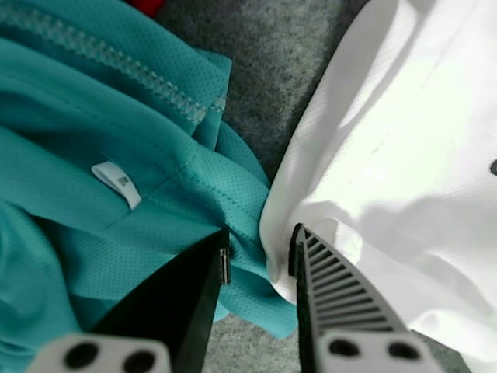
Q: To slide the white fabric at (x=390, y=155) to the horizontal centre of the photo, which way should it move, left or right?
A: left
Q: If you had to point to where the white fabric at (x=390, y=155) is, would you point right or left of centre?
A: right
